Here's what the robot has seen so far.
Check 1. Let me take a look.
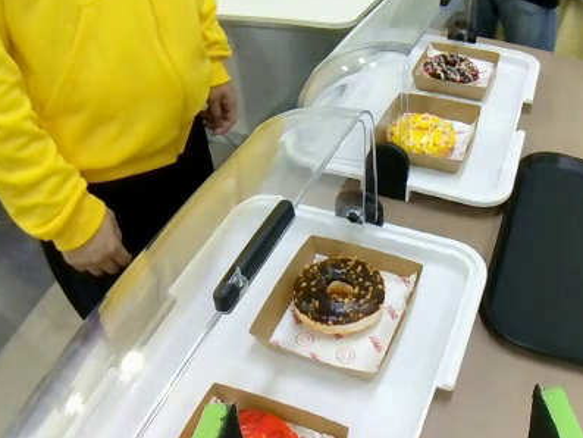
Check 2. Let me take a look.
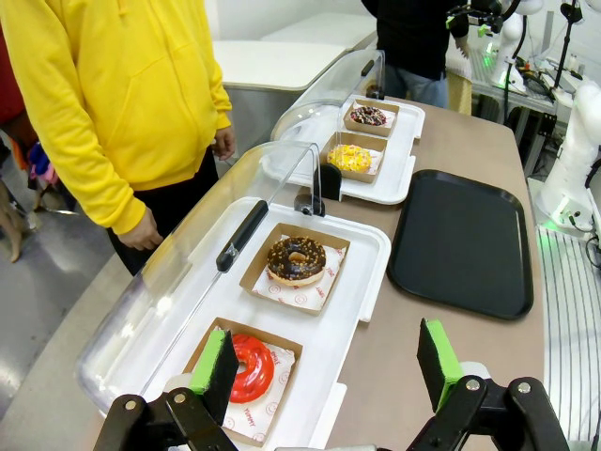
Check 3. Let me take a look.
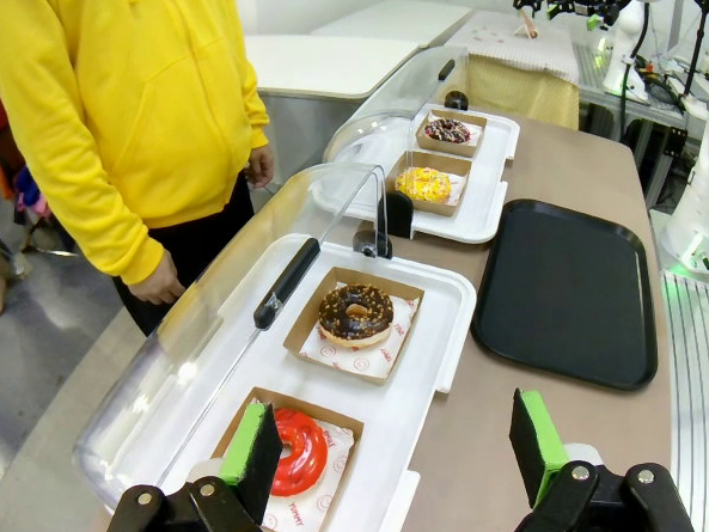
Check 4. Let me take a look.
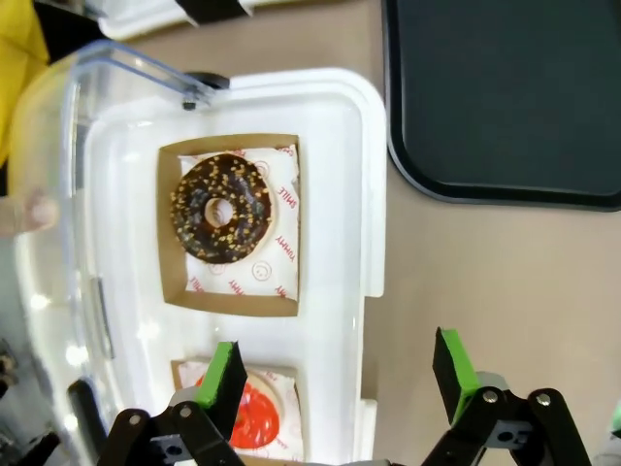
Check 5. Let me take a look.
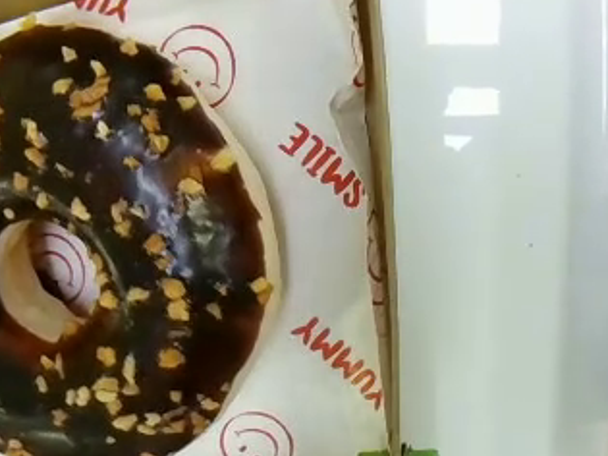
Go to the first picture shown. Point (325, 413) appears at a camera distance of 45 cm.
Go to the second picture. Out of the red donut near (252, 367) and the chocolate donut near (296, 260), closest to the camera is the red donut.
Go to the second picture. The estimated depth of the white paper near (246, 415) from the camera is 38 cm.
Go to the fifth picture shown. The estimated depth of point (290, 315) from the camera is 15 cm.
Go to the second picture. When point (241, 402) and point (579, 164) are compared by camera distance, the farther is point (579, 164).
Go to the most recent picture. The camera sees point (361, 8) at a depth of 13 cm.
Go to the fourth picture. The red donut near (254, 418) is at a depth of 30 cm.
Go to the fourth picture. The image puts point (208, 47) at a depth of 30 cm.
